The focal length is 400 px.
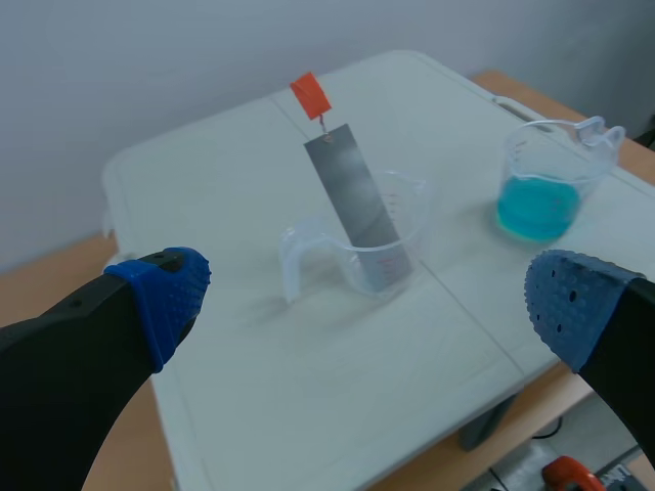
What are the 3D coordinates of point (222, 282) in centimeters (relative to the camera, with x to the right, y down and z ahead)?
(-11.2, 3.0, 41.7)

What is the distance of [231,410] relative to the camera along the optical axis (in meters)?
0.33

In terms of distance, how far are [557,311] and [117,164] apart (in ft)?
2.02

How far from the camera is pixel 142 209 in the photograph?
505 mm

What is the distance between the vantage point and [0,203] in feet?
2.23

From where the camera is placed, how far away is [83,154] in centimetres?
69.9

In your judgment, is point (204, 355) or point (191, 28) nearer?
point (204, 355)

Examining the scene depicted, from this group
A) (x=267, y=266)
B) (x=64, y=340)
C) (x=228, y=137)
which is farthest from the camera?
(x=228, y=137)

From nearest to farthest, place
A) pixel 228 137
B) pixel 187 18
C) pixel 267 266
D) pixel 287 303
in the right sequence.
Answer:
pixel 287 303 < pixel 267 266 < pixel 228 137 < pixel 187 18

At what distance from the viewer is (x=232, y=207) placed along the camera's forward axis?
1.608 ft

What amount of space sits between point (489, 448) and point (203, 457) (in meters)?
0.34

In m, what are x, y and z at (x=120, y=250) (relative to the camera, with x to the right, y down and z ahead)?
(-0.242, -0.004, 0.460)

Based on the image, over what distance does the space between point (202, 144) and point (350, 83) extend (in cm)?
25.7

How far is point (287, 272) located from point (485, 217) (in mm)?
227

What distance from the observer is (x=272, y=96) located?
645mm

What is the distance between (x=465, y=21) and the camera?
2.989ft

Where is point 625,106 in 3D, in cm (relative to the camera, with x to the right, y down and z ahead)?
(118.9, -59.3, 160.6)

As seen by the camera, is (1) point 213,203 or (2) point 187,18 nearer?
(1) point 213,203

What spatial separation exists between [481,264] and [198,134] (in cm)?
44.5

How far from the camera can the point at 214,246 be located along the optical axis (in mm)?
452

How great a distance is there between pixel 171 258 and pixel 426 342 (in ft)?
0.95

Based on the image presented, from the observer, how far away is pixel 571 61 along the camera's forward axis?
1.20 m
